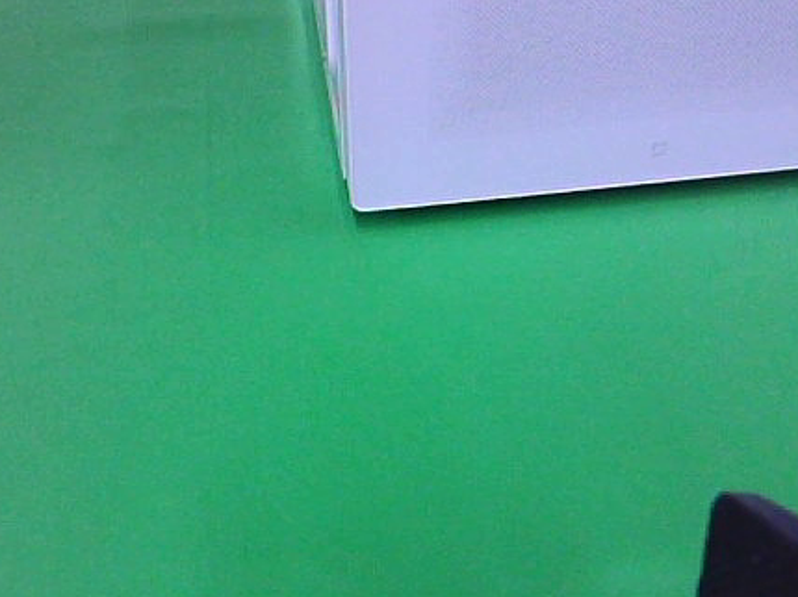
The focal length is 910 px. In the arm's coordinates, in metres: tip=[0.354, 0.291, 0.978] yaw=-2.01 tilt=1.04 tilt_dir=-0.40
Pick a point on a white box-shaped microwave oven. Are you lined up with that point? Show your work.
White box-shaped microwave oven: pixel (511, 60)
Spot straight below the gripper: below the picture
Gap right in the picture ≈ 0.080 m
Gap up in the picture ≈ 0.351 m
Picture right, in the arm's axes = (cos(yaw), sin(yaw)) = (cos(-2.01), sin(-2.01)) = (-0.425, -0.905)
Picture up, in the arm's axes = (-sin(yaw), cos(yaw)) = (0.905, -0.425)
Move = gap right × picture right + gap up × picture up = 0.080 × (-0.425, -0.905) + 0.351 × (0.905, -0.425) = (0.284, -0.222) m
New position = tip + move = (0.354, 0.291) + (0.284, -0.222) = (0.638, 0.069) m
Length of the move = √(0.284² + (-0.222)²) = 0.360 m
Lined up (within 0.02 m)? 0.360 ≥ 0.02, so no
